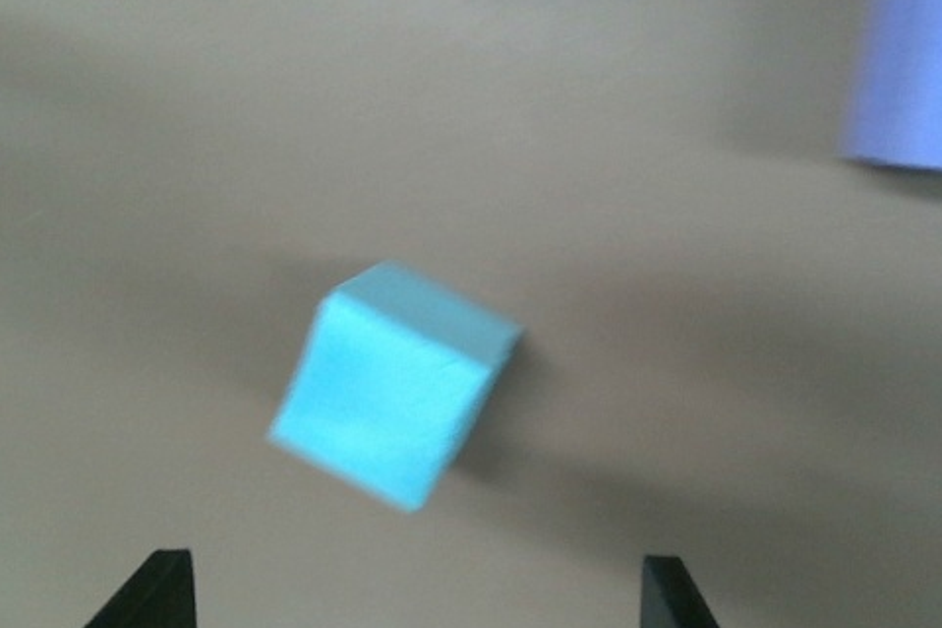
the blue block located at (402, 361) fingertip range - 10cm.
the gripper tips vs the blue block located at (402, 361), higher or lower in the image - Lower.
